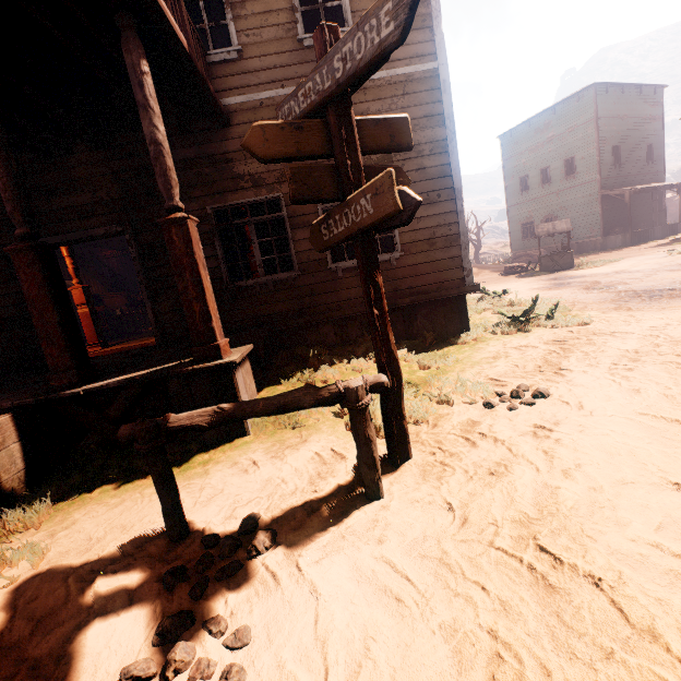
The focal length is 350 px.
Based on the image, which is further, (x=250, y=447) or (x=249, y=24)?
(x=249, y=24)

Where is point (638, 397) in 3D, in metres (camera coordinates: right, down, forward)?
(2.88, 0.55, 3.35)

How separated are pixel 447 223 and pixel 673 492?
18.2 feet

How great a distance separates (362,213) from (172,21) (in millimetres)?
3597

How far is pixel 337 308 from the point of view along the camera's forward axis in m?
6.86

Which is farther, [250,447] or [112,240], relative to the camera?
[112,240]

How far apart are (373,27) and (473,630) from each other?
315 cm

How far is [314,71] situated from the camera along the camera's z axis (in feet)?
8.28

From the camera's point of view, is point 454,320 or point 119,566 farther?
point 454,320

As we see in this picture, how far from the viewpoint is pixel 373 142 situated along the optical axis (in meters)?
2.76

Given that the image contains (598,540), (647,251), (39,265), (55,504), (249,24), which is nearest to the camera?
(598,540)

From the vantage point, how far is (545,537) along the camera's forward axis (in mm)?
1992

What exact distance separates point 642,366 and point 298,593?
14.5 feet

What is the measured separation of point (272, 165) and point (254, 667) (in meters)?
6.72

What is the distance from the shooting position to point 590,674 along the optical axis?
135cm

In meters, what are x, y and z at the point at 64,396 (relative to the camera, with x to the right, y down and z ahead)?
(-3.07, 0.63, 3.92)

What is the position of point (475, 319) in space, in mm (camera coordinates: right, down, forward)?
(3406, -536, 8794)

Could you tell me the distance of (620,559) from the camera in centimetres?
180

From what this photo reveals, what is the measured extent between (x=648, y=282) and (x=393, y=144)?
33.9 feet

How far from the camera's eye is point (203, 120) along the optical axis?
619 cm

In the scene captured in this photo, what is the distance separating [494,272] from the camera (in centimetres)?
2274

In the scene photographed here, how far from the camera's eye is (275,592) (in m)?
2.02

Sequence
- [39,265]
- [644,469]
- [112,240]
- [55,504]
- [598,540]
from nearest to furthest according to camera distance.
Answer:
[598,540], [644,469], [55,504], [39,265], [112,240]
